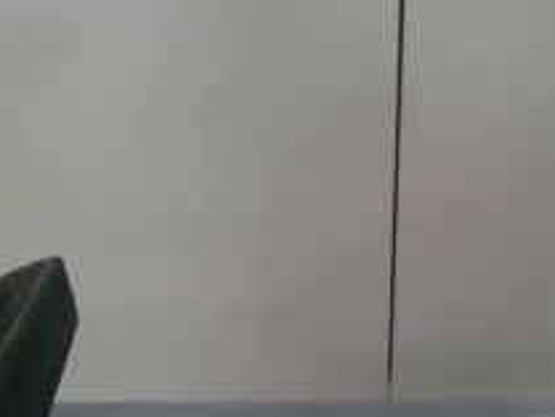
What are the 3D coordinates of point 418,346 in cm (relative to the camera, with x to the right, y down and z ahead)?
(11.8, 11.4, 69.9)

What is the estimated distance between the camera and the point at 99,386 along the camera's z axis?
0.764m

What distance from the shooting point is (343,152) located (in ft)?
1.841

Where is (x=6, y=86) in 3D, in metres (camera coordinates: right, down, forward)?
(-0.163, -0.073, 0.544)

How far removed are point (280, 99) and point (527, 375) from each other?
0.350 meters

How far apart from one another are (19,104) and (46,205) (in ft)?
0.280

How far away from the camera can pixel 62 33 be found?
51.5 centimetres

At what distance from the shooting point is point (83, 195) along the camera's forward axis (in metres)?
0.604

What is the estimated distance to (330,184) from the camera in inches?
22.84

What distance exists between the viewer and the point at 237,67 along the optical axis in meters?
0.523

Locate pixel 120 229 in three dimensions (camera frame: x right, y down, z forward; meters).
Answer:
(-0.110, 0.016, 0.624)

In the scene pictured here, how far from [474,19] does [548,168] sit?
0.125m

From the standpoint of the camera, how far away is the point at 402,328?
68.0cm

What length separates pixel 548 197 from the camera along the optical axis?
22.70 inches

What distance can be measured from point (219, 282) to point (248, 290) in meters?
0.023

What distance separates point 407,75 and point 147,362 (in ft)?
1.177

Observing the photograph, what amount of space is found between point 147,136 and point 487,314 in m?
0.297

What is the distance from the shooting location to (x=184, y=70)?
527 millimetres
